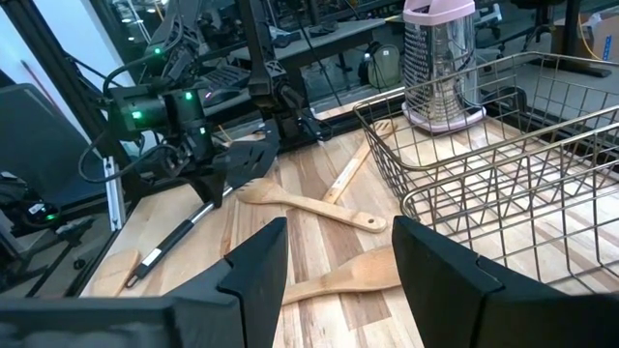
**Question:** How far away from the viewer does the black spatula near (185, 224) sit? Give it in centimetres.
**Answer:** Close to 49.9 cm.

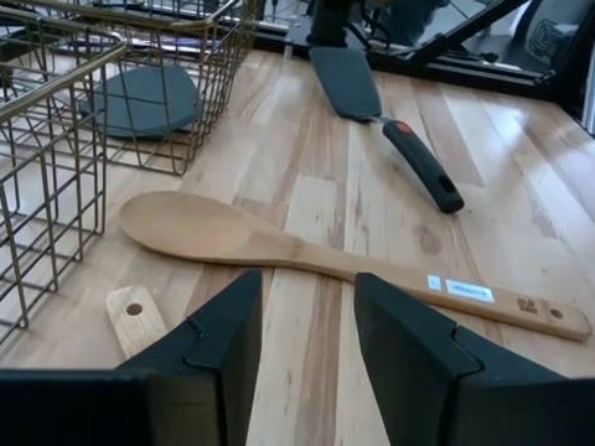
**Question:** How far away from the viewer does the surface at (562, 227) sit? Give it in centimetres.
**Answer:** Close to 37.1 cm.

